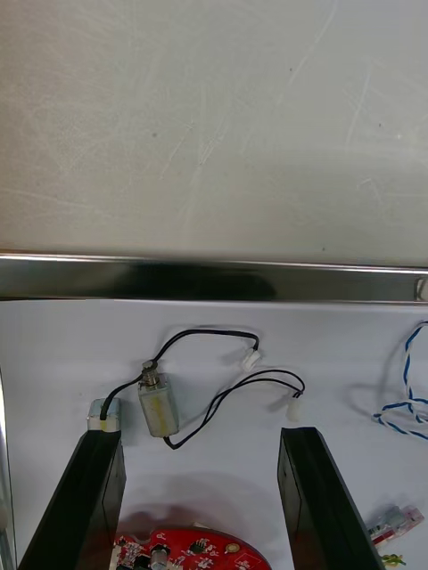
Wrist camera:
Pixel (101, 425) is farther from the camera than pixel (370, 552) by 0.059 metres.
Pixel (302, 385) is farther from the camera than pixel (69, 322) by 0.021 metres.
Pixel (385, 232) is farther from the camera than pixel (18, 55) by 0.030 metres.
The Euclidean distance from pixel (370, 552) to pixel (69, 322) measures 0.103 metres.
